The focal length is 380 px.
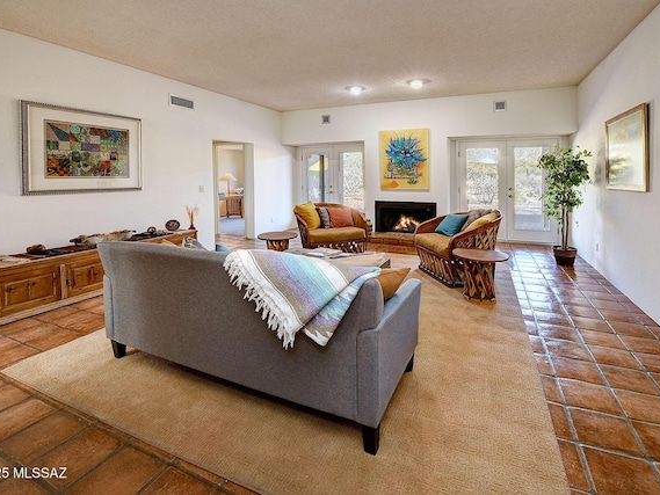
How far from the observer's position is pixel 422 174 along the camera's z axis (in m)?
6.99

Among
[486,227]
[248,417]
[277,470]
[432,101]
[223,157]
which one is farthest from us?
[223,157]

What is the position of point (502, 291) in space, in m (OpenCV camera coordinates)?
(1.85, 0.47, 4.02)

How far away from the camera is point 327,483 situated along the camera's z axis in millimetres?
1505

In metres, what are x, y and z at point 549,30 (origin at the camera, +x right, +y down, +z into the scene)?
(2.17, -2.14, 3.69)

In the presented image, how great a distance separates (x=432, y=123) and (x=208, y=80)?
150 inches

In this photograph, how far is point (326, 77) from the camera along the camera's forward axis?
17.5 feet

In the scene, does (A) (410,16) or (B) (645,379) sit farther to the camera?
(A) (410,16)

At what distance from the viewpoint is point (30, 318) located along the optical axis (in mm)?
3417

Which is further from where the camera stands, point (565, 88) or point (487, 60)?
point (565, 88)

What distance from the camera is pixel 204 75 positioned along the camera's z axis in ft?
17.2

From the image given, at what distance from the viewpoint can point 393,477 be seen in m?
1.54

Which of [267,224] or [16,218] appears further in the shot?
[267,224]

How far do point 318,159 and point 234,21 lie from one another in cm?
492

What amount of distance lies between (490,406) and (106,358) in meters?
2.46

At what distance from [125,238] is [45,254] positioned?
805 mm

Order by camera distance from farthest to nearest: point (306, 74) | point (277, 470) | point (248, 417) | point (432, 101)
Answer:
1. point (432, 101)
2. point (306, 74)
3. point (248, 417)
4. point (277, 470)

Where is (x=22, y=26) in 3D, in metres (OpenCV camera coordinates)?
(-2.82, -2.03, 3.53)

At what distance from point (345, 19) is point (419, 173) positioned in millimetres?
3968

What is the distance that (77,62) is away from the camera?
4218 mm

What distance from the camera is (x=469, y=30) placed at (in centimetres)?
367

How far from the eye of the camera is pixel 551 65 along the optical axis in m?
4.83

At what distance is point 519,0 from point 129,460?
4.07 m
